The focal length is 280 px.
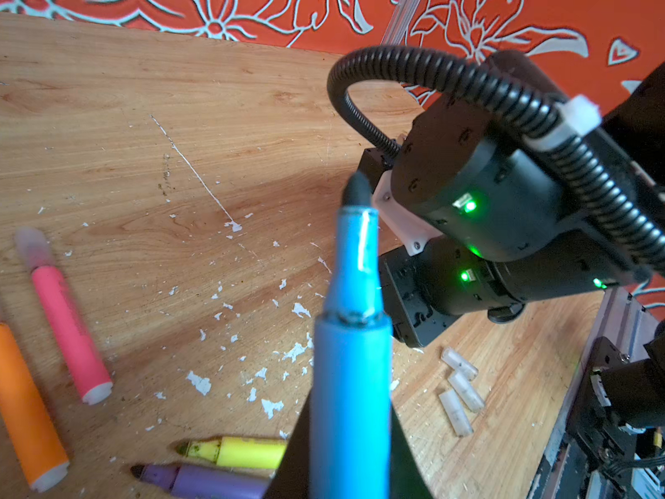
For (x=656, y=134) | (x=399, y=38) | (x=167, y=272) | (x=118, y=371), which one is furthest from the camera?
(x=399, y=38)

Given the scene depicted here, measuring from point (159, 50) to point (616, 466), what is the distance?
0.752 meters

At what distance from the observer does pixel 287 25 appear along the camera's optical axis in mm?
567

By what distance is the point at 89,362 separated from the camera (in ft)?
0.620

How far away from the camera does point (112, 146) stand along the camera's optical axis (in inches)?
11.58

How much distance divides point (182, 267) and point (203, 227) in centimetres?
4.6

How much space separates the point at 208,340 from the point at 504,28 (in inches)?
29.70

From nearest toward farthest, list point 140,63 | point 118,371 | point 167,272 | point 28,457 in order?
point 28,457 → point 118,371 → point 167,272 → point 140,63

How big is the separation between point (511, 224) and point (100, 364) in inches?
9.91

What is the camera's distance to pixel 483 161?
0.093 m

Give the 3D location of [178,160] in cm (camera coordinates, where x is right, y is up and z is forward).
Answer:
(-17.1, 9.3, 31.4)

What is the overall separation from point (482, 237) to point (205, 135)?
0.347 meters

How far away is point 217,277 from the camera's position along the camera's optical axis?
0.260 metres

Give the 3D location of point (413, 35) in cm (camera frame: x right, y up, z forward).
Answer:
(21.2, 52.0, 70.4)

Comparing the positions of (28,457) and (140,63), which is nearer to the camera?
(28,457)

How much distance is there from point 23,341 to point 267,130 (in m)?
0.317

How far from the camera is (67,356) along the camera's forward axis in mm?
188

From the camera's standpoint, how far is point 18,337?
193 mm

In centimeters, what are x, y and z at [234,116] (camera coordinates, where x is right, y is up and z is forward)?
(-13.6, 17.3, 38.8)

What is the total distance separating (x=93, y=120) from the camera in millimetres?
303

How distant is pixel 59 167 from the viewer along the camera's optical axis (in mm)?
262

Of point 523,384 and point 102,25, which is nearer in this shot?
point 523,384

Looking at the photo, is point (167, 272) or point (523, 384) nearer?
point (167, 272)
